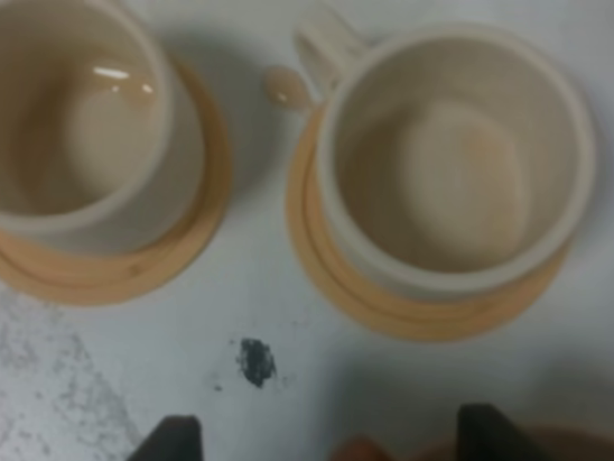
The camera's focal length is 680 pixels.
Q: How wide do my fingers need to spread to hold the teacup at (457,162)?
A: Around 55 millimeters across.
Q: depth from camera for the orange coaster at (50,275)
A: 176 millimeters.
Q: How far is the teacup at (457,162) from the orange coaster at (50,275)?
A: Best guess: 107 millimeters.
